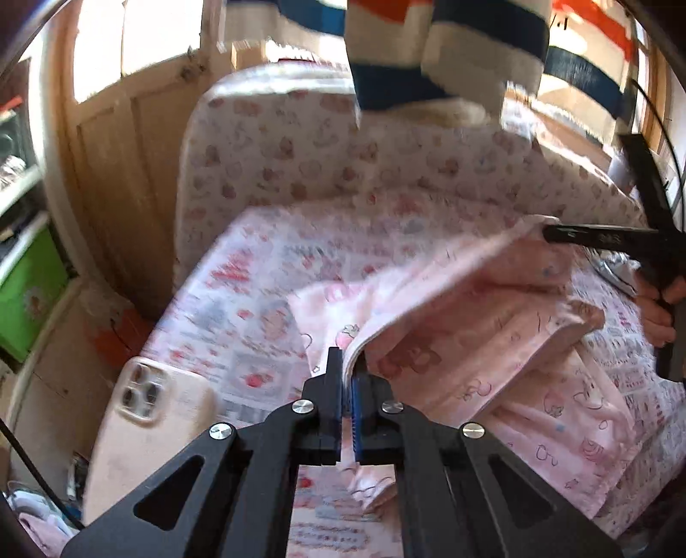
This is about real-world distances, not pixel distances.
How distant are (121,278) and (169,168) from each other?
0.658 meters

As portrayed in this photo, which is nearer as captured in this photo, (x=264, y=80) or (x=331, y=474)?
(x=331, y=474)

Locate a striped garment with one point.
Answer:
(429, 52)

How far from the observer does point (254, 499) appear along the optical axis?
41mm

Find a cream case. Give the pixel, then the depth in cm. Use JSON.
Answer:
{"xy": [142, 429], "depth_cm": 11.1}

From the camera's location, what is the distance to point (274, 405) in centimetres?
14.8

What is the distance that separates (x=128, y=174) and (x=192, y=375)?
77.8 centimetres

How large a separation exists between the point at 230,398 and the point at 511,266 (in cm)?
23.8

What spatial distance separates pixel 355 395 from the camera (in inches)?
3.40

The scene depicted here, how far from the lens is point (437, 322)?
179 millimetres

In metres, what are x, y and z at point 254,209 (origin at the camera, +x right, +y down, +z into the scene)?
(-0.112, -0.102, 0.319)

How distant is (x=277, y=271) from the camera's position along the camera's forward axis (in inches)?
9.36

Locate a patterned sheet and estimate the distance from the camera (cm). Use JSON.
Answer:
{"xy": [257, 279], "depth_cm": 22.8}

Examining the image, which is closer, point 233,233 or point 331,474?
point 331,474

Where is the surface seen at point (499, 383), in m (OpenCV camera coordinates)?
(0.098, 0.059, 0.135)

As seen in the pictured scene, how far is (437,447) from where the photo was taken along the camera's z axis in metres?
0.062

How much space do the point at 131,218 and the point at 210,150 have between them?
573mm

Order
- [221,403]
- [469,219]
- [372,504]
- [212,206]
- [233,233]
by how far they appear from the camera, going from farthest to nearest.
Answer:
1. [212,206]
2. [469,219]
3. [233,233]
4. [221,403]
5. [372,504]

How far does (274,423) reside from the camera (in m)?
0.069

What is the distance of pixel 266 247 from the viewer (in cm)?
26.3

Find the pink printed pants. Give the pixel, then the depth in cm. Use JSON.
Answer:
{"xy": [493, 344], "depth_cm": 16.1}
